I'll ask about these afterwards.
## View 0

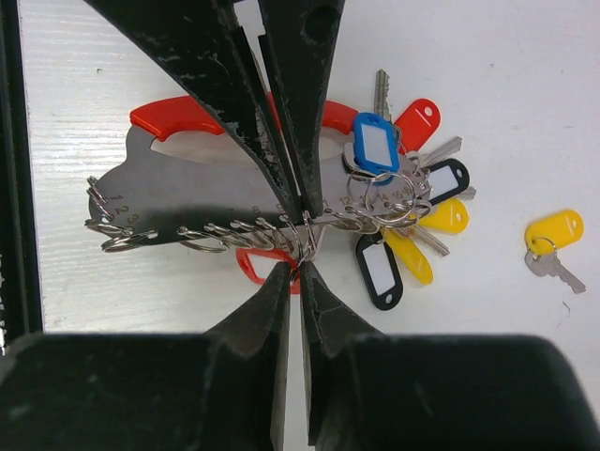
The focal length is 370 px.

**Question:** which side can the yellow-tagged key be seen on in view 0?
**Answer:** right

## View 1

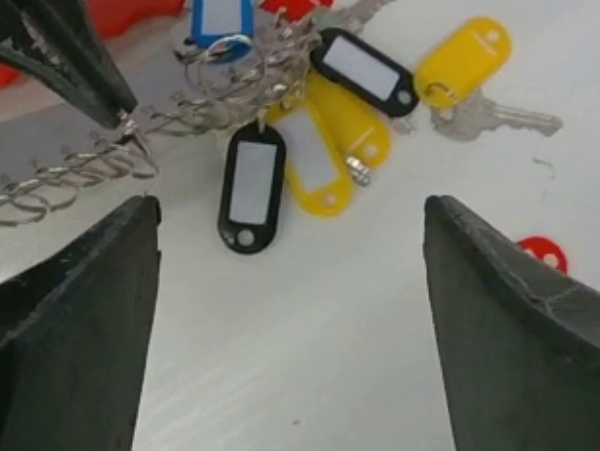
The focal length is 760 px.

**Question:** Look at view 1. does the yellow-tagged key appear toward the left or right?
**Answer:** right

